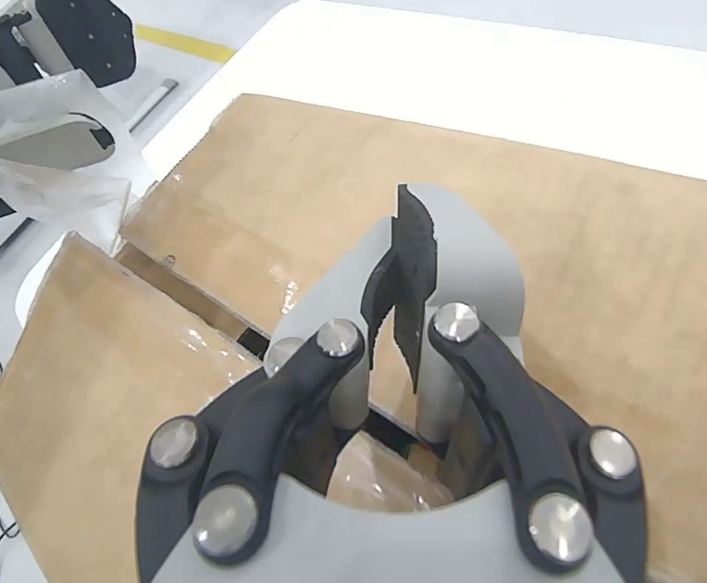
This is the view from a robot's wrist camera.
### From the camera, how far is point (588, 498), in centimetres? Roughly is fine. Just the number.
7

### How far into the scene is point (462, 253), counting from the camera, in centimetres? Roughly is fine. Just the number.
9

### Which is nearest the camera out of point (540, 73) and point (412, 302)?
point (412, 302)

